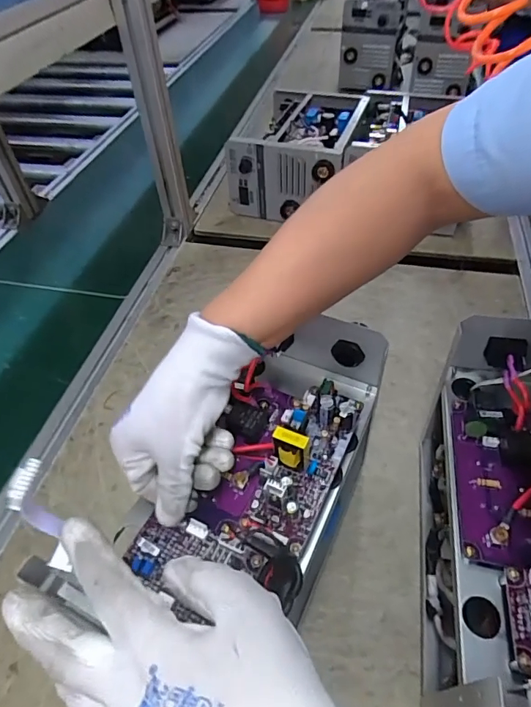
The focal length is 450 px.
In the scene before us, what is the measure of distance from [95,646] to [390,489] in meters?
0.38

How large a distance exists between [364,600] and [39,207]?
96.9 cm

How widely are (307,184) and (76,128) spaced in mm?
894

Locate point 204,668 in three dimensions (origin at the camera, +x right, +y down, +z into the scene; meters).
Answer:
(-0.025, 0.133, 0.196)

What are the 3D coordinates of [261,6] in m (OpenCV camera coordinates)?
(-0.017, -1.619, 2.050)

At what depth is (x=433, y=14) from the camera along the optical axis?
3.585 feet

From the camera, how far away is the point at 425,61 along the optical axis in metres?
1.21

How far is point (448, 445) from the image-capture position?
0.40 m

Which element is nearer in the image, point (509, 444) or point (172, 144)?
point (509, 444)

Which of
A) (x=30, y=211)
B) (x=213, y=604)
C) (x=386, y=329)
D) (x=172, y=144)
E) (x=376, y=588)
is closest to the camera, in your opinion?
(x=213, y=604)

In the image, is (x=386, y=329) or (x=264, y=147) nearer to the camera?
(x=386, y=329)

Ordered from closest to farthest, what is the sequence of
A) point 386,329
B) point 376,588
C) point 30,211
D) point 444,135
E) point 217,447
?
point 444,135 → point 217,447 → point 376,588 → point 386,329 → point 30,211

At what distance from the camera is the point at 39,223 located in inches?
36.43

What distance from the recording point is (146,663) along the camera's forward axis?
0.20 meters

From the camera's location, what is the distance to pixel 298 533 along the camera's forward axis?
1.093ft

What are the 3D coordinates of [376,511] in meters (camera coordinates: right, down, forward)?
(0.125, 0.176, 0.507)

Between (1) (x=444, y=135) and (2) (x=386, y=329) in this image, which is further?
(2) (x=386, y=329)

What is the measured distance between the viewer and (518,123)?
0.24m

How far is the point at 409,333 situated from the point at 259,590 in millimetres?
521

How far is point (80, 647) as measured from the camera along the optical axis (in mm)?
215

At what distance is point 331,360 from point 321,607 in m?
0.24

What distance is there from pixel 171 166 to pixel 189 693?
2.542ft

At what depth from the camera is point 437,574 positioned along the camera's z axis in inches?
17.08
